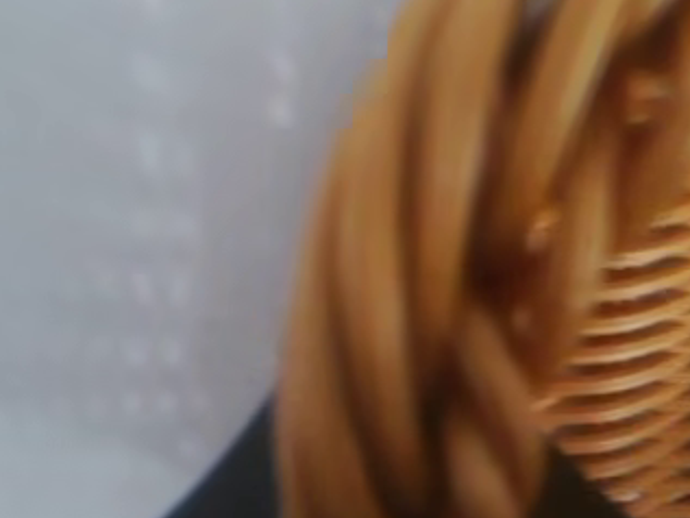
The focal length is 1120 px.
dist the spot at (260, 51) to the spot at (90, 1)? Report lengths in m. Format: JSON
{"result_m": 0.023}
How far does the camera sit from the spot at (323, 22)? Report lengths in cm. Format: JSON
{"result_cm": 15.0}
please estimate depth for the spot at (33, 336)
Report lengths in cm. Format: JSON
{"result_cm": 16.0}
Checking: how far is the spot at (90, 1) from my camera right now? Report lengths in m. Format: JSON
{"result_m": 0.140}
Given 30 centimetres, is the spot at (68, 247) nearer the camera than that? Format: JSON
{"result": true}
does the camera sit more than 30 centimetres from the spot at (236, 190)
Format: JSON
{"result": false}
